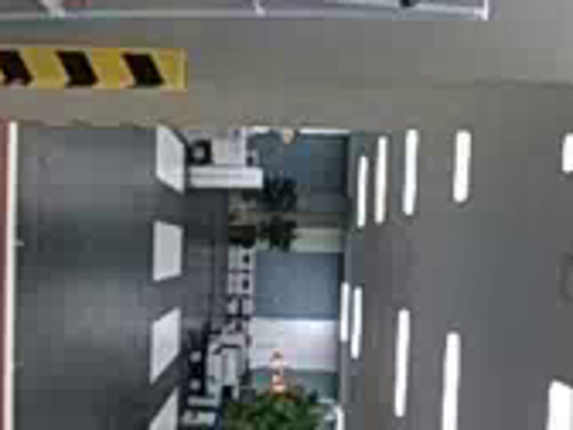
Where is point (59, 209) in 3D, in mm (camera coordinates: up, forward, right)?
(23, 3765, -1171)

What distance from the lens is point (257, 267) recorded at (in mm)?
11831

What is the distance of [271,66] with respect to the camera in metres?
2.099

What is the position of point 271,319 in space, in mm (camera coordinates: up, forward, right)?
(-1674, 11718, -258)

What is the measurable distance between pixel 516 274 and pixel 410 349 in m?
3.503

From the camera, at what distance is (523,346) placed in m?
4.764

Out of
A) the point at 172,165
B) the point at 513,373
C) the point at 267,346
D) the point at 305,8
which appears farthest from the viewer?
the point at 267,346

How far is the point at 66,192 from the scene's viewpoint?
3905mm

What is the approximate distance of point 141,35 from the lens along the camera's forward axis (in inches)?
81.99

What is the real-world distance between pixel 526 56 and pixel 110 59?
3.756 ft

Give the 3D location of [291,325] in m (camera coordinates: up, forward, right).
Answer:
(-1.781, 11.712, 0.068)

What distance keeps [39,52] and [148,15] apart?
1.082 ft

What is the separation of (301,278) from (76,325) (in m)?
7.809

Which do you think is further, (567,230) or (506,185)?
(506,185)

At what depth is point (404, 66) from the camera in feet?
6.890

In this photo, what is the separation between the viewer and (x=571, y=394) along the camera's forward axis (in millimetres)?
3965

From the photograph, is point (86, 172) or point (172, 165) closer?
point (86, 172)

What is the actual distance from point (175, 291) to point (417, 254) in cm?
272.9

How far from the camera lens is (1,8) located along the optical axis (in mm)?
2053

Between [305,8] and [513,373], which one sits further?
[513,373]

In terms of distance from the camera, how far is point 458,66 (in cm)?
210.1

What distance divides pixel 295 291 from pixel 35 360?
8488mm

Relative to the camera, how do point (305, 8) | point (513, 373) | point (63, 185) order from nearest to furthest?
point (305, 8) < point (63, 185) < point (513, 373)
